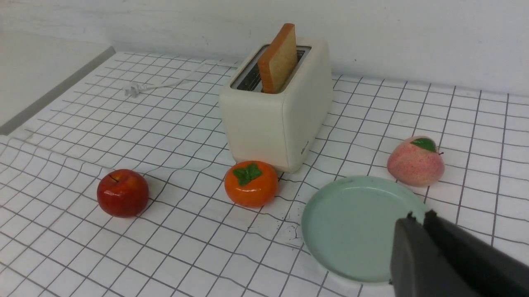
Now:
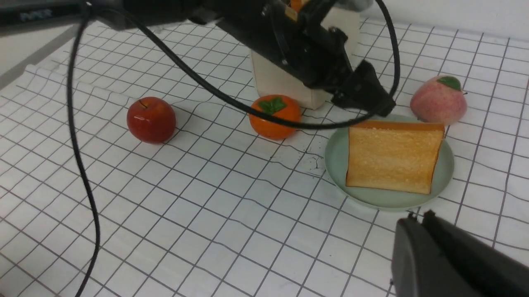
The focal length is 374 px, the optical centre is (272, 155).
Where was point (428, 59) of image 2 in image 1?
[403, 115]
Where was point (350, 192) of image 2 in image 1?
[331, 266]
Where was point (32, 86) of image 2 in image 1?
[3, 158]
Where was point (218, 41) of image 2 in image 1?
[195, 103]
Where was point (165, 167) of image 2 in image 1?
[137, 243]
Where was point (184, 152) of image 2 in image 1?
[157, 226]
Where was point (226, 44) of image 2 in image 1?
[203, 106]
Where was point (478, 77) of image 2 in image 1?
[454, 132]
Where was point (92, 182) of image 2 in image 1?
[60, 264]
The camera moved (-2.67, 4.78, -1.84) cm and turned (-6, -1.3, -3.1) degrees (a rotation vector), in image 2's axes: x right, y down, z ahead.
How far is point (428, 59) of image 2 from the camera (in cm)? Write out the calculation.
In image 1: (403, 115)
Lens distortion: small
Without the rotation = (403, 115) rotated by (6, 1.3, 3.1) degrees = (418, 82)
Disparity in y = 82 - 59 = 23 px
Pixels from centre = 82 - 155 = -73 px
Depth = (focal length * move down - pixels from centre * move ahead) / disparity = (374 * 4.78 - (-73) * (-1.84)) / 23 = (1787.72 - 134.32) / 23 = 1653.4 / 23 = 71.9 cm
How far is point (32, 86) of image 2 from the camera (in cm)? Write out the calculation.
In image 1: (3, 158)
Lens distortion: small
Without the rotation = (3, 158) rotated by (6, 1.3, 3.1) degrees = (15, 105)
Disparity in y = 105 - 86 = 19 px
Pixels from centre = 105 - 155 = -50 px
Depth = (focal length * move down - pixels from centre * move ahead) / disparity = (374 * 4.78 - (-50) * (-1.84)) / 19 = (1787.72 - 92) / 19 = 1695.72 / 19 = 89.2 cm
